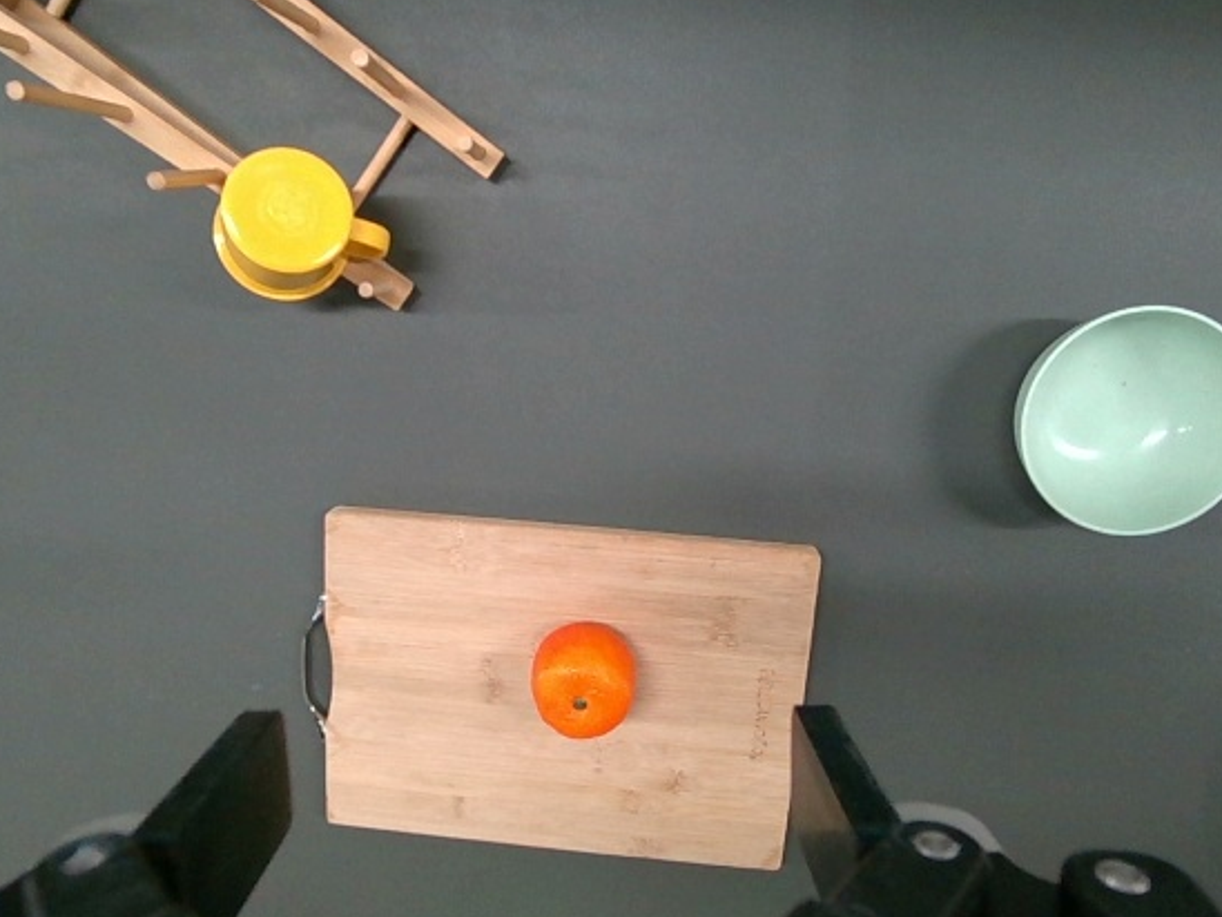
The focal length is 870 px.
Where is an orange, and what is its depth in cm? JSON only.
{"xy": [583, 668], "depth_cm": 53.4}
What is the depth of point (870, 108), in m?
0.519
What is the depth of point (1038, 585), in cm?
56.9
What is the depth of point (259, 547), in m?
0.602
